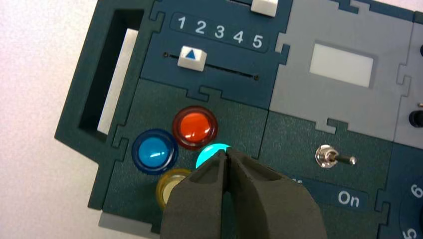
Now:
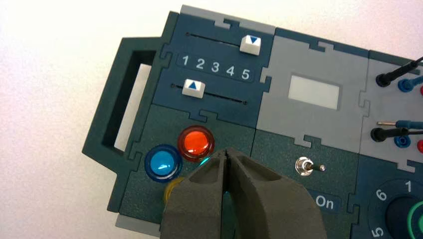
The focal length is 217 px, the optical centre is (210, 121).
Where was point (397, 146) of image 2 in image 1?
out of view
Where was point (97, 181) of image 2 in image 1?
[83, 168]
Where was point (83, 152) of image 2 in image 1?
[55, 137]
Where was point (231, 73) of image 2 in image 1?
[239, 40]
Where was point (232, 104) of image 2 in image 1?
[240, 79]
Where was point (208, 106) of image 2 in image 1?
[210, 81]
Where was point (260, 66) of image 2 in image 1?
[275, 31]
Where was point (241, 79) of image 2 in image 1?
[252, 47]
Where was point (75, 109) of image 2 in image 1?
[54, 84]
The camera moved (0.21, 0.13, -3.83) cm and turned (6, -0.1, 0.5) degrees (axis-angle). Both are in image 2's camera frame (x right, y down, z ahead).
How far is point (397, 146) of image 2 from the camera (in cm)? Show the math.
Same point in image 1: out of view, so can't triangulate
Estimated depth ≈ 20.2 cm
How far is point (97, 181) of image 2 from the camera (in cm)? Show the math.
Same point in image 1: (83, 168)
Lens distortion: small
Corrected for the turn = (83, 168) rotated by (-6, 0.1, -0.5) degrees = (80, 194)
Parallax in x = 80 − 97 = -17 px
Pixels from centre = 80 − 210 = -130 px
Depth = (focal length × move right − pixels from centre × move ahead) / parallax = (217 × 0.21 − (-130) × (-3.83)) / (-17) = (45.57 − 497.9) / (-17) = -452.33 / (-17) = 26.6 cm
